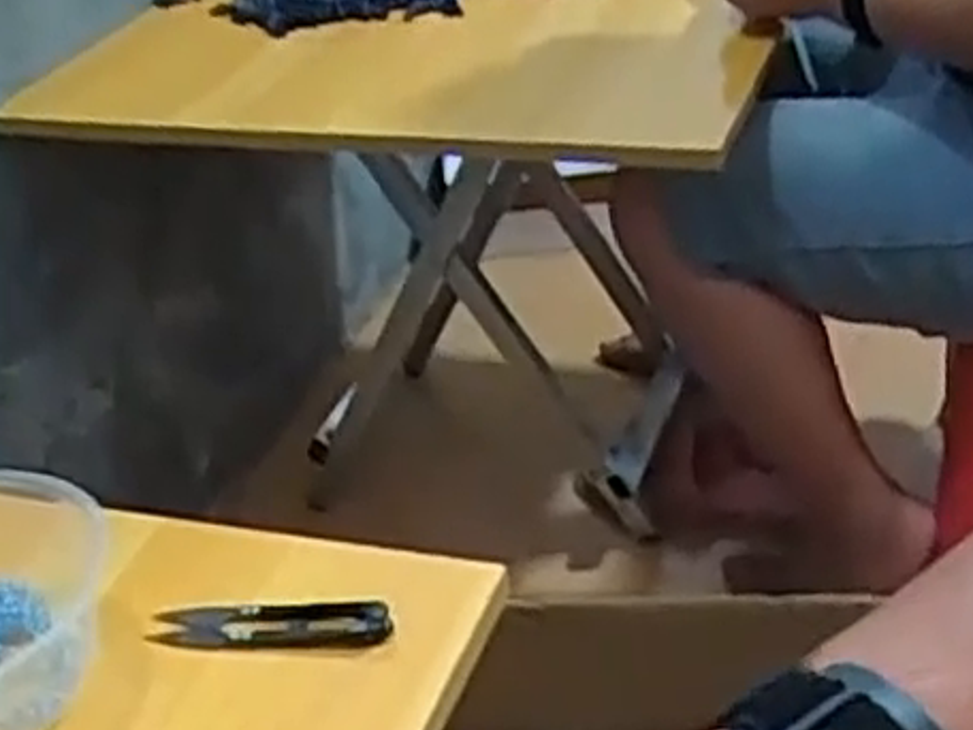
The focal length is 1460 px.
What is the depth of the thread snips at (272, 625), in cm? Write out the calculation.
Opposite edges: (157, 630), (393, 622)
True size ≈ 9.7 cm
Apparent size = √((393 − 157)² + (630 − 622)²) = 236 px
Depth = focal length × true size ÷ apparent size = 1460 × 9.7 ÷ 236 = 60.0 cm
